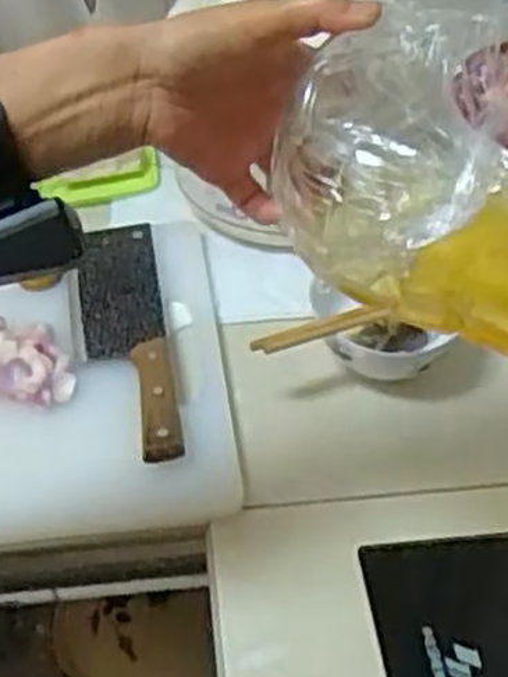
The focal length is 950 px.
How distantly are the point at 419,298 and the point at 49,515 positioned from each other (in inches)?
16.18

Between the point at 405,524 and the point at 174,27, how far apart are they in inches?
16.79

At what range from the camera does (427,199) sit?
369mm

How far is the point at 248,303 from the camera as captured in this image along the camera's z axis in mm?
884

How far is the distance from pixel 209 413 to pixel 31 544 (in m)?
0.17

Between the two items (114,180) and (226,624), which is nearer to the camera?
(226,624)

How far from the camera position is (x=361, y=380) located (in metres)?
0.81

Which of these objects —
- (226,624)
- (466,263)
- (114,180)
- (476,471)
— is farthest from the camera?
(114,180)

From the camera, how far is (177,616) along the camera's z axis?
1.29 meters

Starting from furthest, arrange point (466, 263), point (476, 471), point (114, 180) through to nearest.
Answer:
point (114, 180) > point (476, 471) > point (466, 263)

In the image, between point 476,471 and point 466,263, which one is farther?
point 476,471

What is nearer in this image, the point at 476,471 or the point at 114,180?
the point at 476,471

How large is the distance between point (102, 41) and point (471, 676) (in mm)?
454

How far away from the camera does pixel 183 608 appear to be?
1.30m

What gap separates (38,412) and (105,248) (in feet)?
0.66

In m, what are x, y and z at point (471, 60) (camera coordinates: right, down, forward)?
(0.093, -0.120, 0.398)

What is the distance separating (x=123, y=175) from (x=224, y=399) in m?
0.34

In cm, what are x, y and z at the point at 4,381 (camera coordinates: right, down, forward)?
(-20.2, 3.3, 77.7)

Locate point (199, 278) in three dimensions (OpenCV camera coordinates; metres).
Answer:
(-0.052, -0.058, 0.900)

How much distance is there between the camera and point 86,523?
2.349ft

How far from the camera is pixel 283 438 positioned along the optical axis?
2.525ft

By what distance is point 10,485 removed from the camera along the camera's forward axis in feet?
2.42

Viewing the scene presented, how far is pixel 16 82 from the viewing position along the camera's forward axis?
416 millimetres
